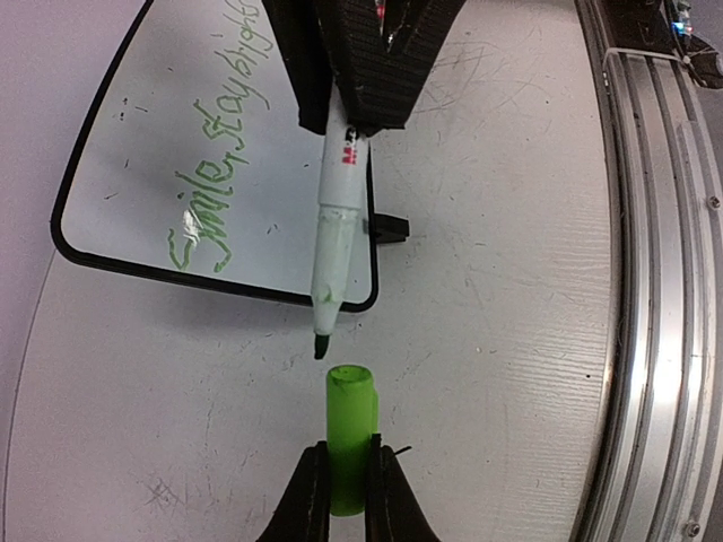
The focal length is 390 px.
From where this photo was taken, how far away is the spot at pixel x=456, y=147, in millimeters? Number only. 314
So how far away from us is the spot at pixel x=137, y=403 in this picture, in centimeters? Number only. 33.3
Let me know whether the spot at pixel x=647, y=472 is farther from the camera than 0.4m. No.
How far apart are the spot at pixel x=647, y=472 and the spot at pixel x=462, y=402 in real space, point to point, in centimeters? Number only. 14.6
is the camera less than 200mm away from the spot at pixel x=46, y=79 No.
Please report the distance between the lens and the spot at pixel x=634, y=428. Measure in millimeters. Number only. 192
